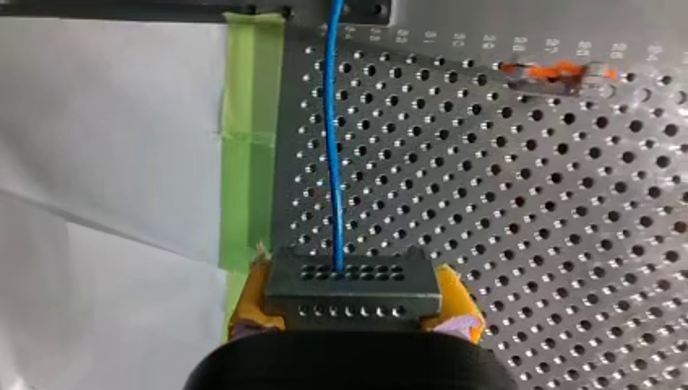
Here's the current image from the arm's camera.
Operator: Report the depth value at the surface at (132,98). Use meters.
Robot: I'd say 0.447 meters.
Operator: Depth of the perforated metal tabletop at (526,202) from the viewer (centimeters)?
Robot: It's roughly 34.6 centimeters from the lens.
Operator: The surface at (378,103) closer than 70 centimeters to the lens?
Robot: Yep
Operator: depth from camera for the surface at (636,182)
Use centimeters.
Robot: Its depth is about 32.1 centimeters.
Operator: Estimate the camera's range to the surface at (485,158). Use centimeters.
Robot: The depth is 35.0 centimeters.
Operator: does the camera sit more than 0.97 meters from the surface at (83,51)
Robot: Nope
